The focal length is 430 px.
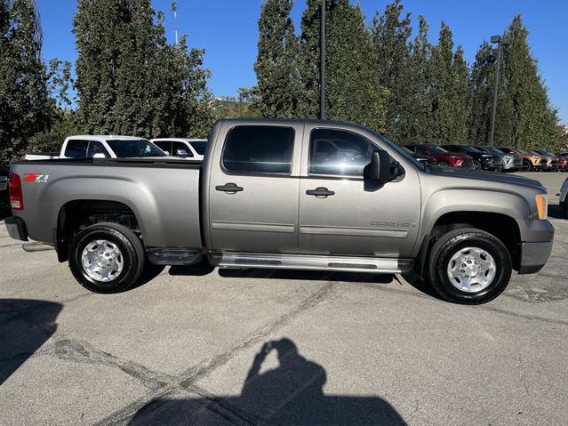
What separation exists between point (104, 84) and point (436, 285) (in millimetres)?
14462

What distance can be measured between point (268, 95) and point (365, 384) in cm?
1653

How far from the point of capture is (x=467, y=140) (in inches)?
1360

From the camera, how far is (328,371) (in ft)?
10.4

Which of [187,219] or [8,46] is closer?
[187,219]

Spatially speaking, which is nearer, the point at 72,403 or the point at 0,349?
the point at 72,403

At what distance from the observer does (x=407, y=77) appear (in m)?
26.0

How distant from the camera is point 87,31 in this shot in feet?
50.2

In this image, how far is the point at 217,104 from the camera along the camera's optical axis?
19.7m

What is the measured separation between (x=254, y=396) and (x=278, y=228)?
191 centimetres

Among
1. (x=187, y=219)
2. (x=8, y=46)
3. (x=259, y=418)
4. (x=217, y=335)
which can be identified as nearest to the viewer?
(x=259, y=418)

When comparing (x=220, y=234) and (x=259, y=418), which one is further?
(x=220, y=234)

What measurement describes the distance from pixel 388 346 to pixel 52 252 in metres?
5.49

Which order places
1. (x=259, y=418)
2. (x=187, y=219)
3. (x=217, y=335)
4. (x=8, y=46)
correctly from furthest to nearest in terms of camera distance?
(x=8, y=46), (x=187, y=219), (x=217, y=335), (x=259, y=418)

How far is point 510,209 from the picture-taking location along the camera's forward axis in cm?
428

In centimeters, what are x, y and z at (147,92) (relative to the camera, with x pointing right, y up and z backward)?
(-494, 433, -1556)

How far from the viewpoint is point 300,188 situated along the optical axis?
4.34 m

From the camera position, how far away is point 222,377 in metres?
3.07

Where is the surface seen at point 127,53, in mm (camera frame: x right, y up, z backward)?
(-5496, 5589, -15158)

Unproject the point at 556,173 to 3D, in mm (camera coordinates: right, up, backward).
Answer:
(16727, 2399, -26487)

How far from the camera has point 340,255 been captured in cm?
452

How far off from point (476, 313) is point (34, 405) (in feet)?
12.4

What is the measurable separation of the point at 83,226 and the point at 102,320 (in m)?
1.47
